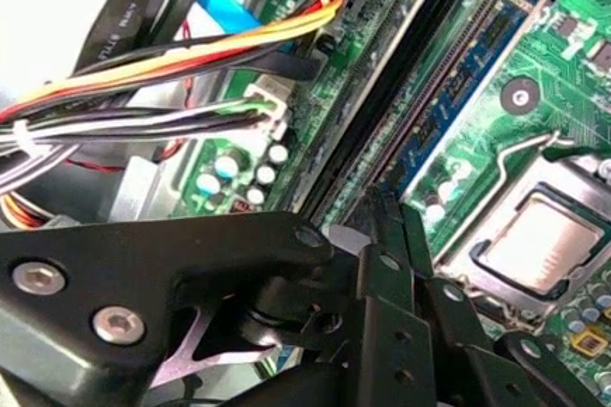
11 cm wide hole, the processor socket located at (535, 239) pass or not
Yes

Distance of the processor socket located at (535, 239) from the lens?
19.2 cm

